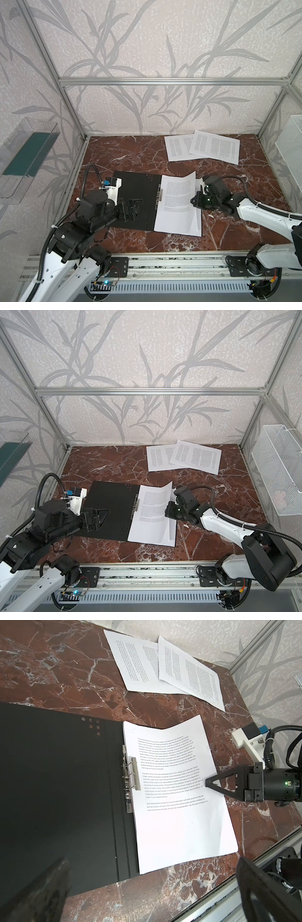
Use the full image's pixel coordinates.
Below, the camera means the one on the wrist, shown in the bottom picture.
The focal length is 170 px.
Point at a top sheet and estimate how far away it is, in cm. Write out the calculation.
Location: (173, 776)
Edges: (163, 729), (189, 861)
Span in pixels = sqrt((189 - 163)**2 + (861 - 729)**2) = 135 px
Actual span ~ 30.3 cm
Depth = focal length * actual span / span in pixels = 170 * 30.3 / 135 = 38.2 cm
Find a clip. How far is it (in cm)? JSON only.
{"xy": [130, 781], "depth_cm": 34.8}
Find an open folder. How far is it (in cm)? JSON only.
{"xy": [29, 776], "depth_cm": 27.7}
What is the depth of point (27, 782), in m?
0.27
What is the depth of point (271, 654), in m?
0.72
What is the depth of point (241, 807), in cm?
49.7
